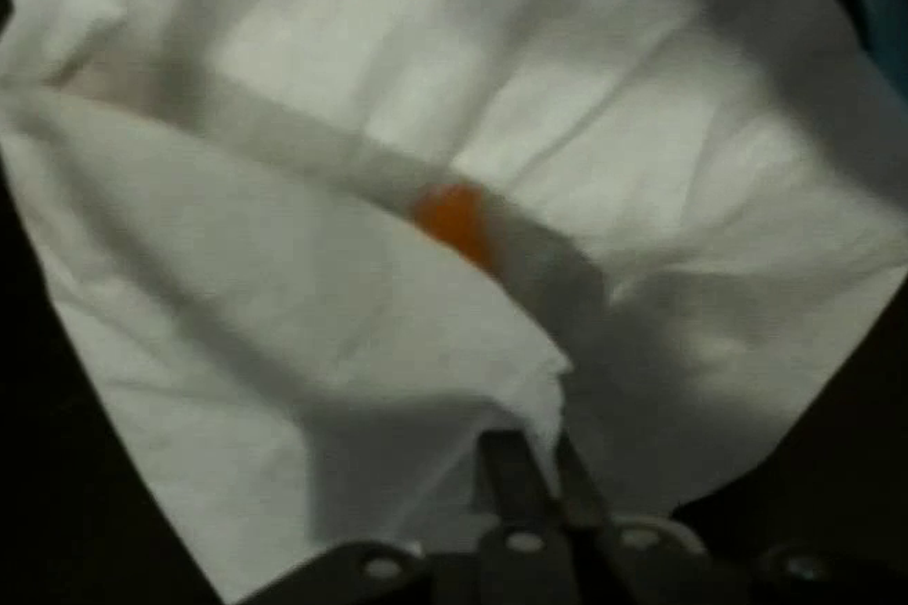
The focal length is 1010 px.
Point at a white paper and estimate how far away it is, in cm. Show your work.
Position in the image: (279, 60)
Edges: (42, 261), (884, 84)
Span in pixels = √((884 - 42)² + (261 - 84)²) = 860 px
Actual span ≈ 13.7 cm
Distance from the camera = focal length · actual span / span in pixels = 1010 · 13.7 / 860 = 16.1 cm
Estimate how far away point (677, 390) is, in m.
0.179
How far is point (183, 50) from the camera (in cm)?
14.7
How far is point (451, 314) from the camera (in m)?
0.162
